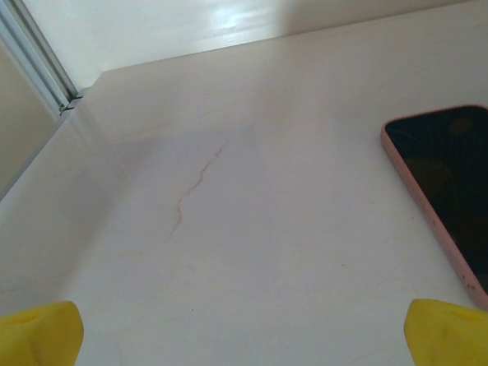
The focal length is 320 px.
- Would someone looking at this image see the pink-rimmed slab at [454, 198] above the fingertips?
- Yes.
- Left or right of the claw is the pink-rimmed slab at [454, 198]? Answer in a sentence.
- Relative to the gripper, the pink-rimmed slab at [454, 198] is on the right.
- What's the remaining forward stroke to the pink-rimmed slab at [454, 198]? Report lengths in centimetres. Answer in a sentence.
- The forward distance from the fingertips along the approach axis to the pink-rimmed slab at [454, 198] is 9.2 cm.
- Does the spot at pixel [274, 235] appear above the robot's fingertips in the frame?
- Yes.
